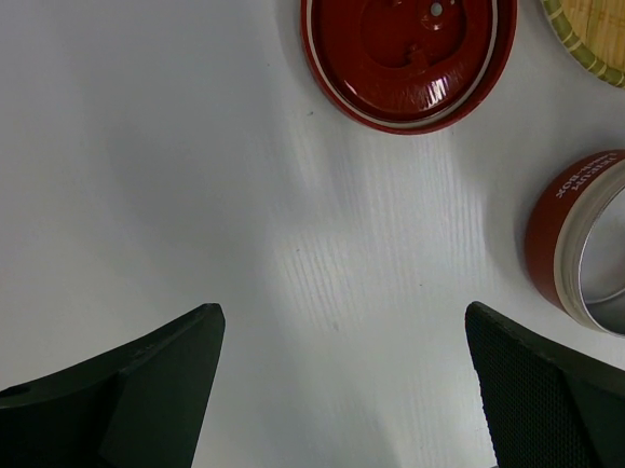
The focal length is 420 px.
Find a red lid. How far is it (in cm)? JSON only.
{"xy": [405, 65], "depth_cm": 23.5}
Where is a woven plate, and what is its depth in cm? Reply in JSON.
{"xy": [607, 35], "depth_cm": 24.0}
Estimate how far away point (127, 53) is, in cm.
21.4
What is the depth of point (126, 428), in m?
0.09
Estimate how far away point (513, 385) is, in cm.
10.6
